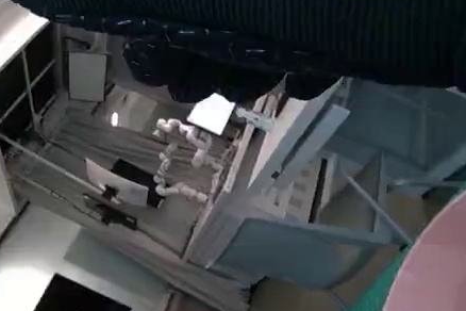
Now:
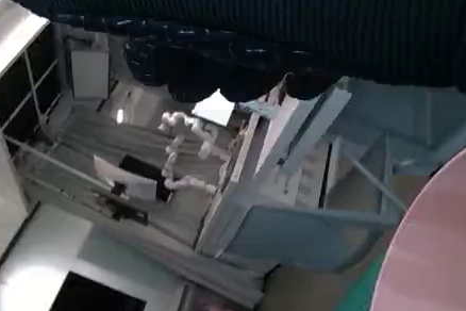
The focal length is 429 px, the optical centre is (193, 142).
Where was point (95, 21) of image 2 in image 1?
on the gripper
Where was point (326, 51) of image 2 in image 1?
on the gripper
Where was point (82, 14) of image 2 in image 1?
on the gripper
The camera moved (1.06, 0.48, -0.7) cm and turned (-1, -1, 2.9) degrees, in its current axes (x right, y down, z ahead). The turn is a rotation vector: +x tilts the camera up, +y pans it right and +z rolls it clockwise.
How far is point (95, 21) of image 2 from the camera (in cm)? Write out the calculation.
Same point in image 1: it moves with the camera, so can't triangulate
Estimated depth ≈ 9.2 cm
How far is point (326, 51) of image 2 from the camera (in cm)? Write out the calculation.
Same point in image 1: it moves with the camera, so can't triangulate
Estimated depth ≈ 7.6 cm
